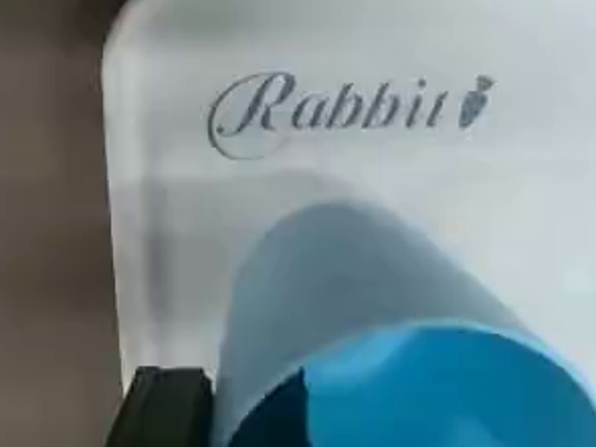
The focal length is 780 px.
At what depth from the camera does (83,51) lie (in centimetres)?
22.5

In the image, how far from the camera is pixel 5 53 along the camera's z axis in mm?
222

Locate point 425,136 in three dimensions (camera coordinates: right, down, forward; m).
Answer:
(0.040, -0.027, 0.246)

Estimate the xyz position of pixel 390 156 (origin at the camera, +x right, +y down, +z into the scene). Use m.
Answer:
(0.029, -0.021, 0.247)

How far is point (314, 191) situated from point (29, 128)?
0.090 meters

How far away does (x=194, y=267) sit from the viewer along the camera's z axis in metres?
0.254

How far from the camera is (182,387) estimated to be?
13.9cm

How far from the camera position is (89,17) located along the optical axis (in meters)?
0.221

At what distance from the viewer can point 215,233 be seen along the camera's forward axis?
250mm

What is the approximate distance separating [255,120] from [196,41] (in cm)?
3.0

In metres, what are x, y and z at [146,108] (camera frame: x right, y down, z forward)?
(-0.046, -0.035, 0.232)

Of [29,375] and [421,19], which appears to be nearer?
[421,19]

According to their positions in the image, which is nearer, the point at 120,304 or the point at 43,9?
the point at 43,9

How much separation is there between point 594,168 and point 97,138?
15.9 cm

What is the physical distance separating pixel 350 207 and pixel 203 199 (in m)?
0.046

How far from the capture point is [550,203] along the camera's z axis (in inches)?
10.23

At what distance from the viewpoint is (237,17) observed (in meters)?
0.224

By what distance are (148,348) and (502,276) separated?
12.1cm

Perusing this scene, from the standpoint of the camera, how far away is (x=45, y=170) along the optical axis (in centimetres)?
23.7

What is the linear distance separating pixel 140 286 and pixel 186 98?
0.064 m

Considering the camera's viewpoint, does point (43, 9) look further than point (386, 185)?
No
